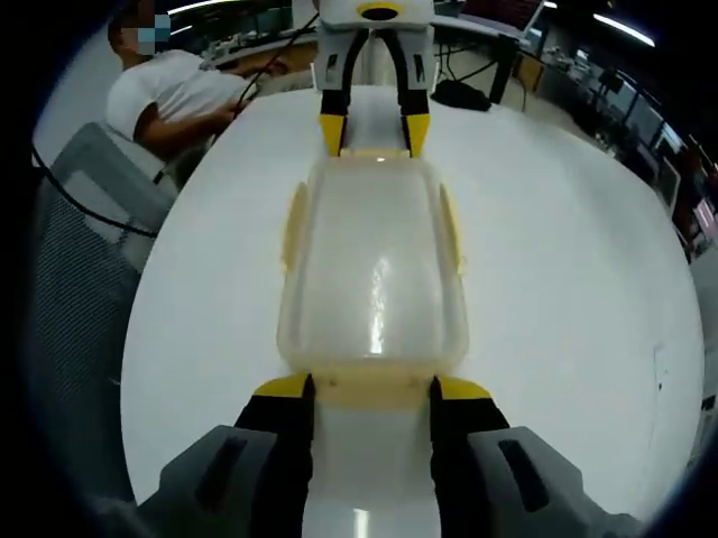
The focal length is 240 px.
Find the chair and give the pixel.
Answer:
[84, 237]

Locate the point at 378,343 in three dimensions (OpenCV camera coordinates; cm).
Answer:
(0.6, 3.9, 12.6)

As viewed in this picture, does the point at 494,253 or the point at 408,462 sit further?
the point at 494,253

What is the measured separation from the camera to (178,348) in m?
0.125

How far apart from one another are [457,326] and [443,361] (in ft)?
0.075

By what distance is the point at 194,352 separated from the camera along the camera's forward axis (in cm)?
12.5

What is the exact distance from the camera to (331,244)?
15.9cm

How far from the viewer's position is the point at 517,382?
0.383 feet

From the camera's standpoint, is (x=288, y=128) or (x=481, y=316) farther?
(x=288, y=128)

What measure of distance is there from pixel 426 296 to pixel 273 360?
0.329 ft

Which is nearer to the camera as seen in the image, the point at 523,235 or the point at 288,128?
the point at 523,235

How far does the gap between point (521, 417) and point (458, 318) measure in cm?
8.2

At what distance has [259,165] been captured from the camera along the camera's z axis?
20.7 centimetres

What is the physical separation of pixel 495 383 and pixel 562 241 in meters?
0.150

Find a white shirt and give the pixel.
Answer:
(167, 101)

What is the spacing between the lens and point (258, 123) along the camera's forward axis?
25.6 cm

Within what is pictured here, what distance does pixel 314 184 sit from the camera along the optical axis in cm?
18.7

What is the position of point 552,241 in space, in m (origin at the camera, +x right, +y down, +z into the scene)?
(0.165, -0.028, 0.165)

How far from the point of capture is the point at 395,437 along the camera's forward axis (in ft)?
0.350

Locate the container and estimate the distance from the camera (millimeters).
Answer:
(376, 279), 146 millimeters
